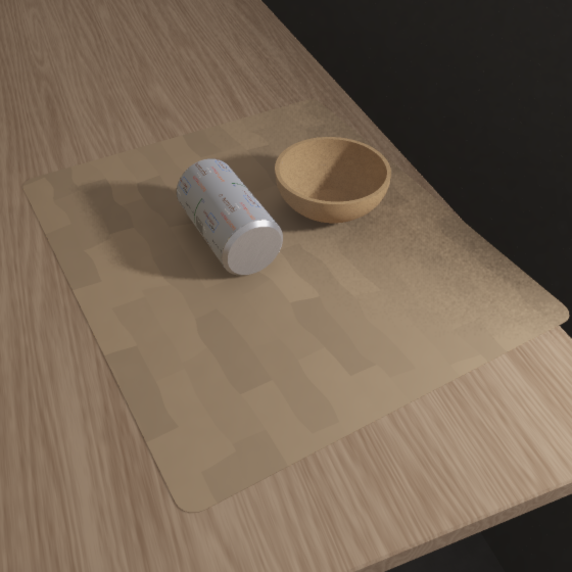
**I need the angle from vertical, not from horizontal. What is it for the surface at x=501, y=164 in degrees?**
0°.

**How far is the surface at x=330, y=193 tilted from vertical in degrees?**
88°.

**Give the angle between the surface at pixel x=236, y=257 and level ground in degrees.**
90°.

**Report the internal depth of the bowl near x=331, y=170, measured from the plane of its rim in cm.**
4.7cm.

